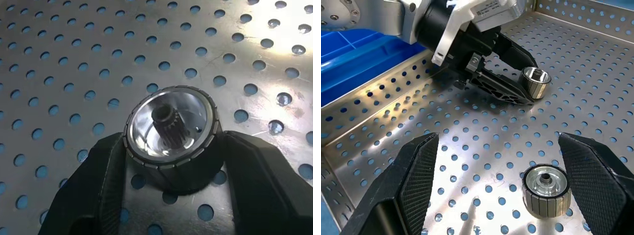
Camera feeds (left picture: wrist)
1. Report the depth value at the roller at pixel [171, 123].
about 8.9 cm
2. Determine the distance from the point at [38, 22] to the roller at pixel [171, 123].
about 14.3 cm
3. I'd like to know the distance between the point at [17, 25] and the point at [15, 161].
about 11.1 cm
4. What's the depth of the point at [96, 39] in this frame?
about 15.6 cm
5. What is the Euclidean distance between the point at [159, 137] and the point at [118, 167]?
about 2.0 cm
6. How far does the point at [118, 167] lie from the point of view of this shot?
about 9.3 cm
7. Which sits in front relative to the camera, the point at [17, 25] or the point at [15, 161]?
the point at [15, 161]
